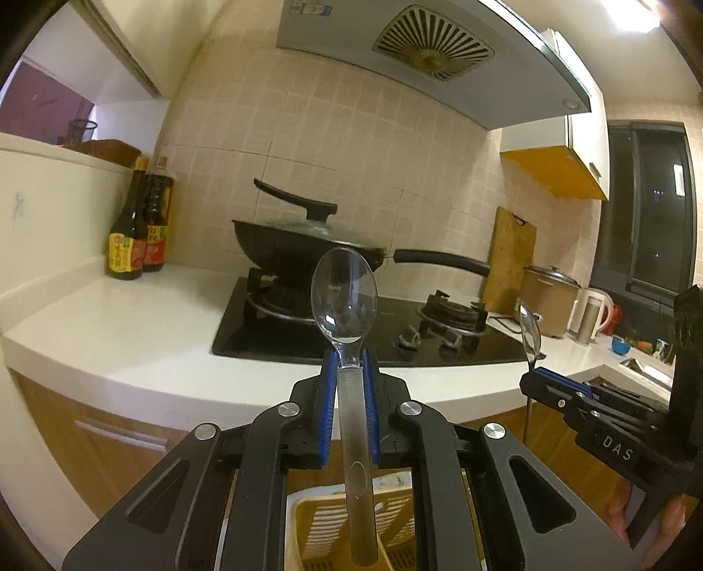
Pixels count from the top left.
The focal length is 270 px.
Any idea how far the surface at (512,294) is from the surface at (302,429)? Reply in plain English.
1265 mm
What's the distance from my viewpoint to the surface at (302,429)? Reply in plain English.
Estimated at 73 mm.
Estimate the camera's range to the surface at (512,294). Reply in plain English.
I'd say 1087 mm.
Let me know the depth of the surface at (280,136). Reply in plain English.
Roughly 698 mm from the viewpoint.
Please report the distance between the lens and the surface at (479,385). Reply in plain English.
The depth is 369 mm.
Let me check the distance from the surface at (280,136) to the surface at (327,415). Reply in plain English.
Close to 825 mm.
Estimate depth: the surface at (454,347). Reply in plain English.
Its depth is about 479 mm.
